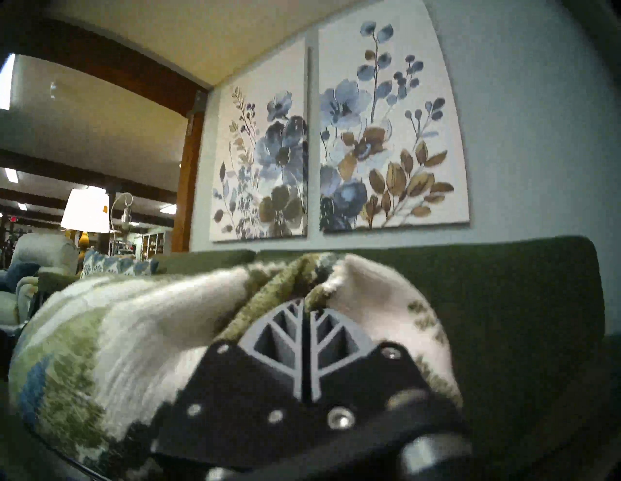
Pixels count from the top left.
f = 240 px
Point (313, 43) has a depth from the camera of 4.2 ft.
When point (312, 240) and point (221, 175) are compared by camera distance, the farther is point (221, 175).
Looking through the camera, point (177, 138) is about 9.0 ft away.
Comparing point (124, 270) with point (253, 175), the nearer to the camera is point (124, 270).
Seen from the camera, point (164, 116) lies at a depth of 7.5 ft.
